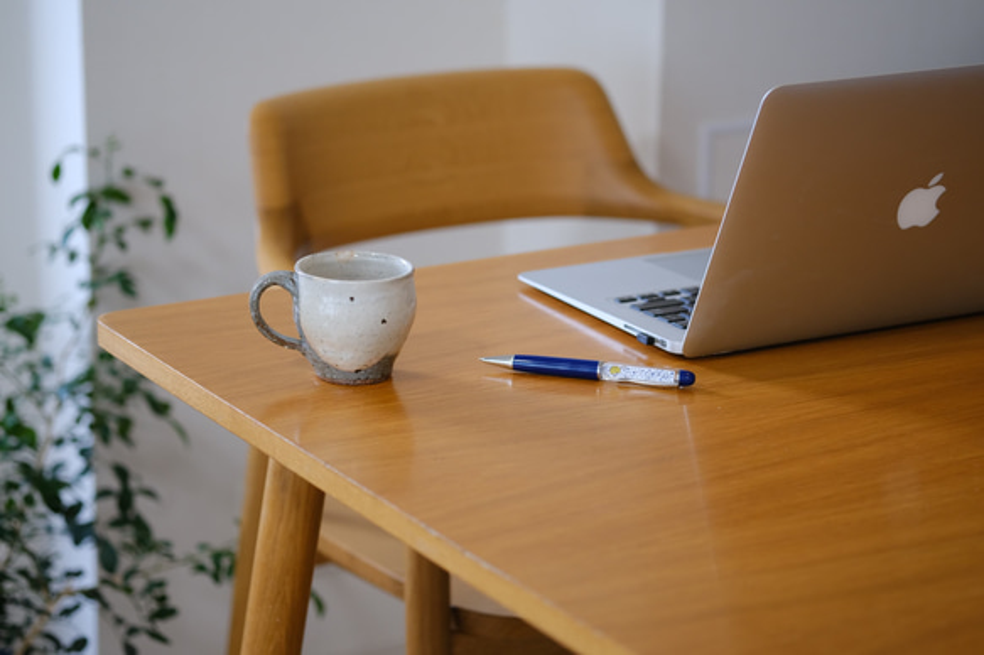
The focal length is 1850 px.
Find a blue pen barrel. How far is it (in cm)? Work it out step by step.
Location: (556, 367)
Edge pixels: (513, 362), (596, 370)
Apparent size = sqrt((596 - 513)**2 + (370 - 362)**2) = 83 px
Physical size ~ 5.5 cm
Depth = focal length * physical size / apparent size = 1850 * 5.5 / 83 = 122.6 cm
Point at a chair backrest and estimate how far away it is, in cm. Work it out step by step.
Location: (443, 157)
Edge pixels: (254, 167), (716, 205)
Apparent size = sqrt((716 - 254)**2 + (205 - 167)**2) = 464 px
Physical size ~ 49.2 cm
Depth = focal length * physical size / apparent size = 1850 * 49.2 / 464 = 196.2 cm
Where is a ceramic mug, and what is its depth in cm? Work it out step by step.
Location: (345, 313)
Edge pixels: (250, 297), (412, 323)
Apparent size = sqrt((412 - 250)**2 + (323 - 297)**2) = 164 px
Physical size ~ 10.6 cm
Depth = focal length * physical size / apparent size = 1850 * 10.6 / 164 = 119.6 cm
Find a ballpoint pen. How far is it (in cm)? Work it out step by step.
Location: (594, 370)
Edge pixels: (481, 358), (694, 378)
Apparent size = sqrt((694 - 481)**2 + (378 - 358)**2) = 214 px
Physical size ~ 14.0 cm
Depth = focal length * physical size / apparent size = 1850 * 14.0 / 214 = 121.0 cm
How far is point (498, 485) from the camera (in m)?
1.049
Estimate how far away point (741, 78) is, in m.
2.418
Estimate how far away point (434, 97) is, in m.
1.967
